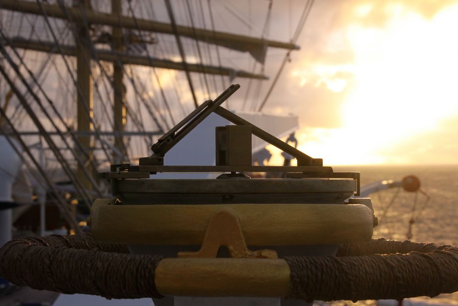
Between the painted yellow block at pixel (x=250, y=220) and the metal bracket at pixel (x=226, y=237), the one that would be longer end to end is the painted yellow block.
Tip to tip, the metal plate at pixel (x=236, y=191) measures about 24.4 centimetres.
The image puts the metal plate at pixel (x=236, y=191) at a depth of 82.4 centimetres.
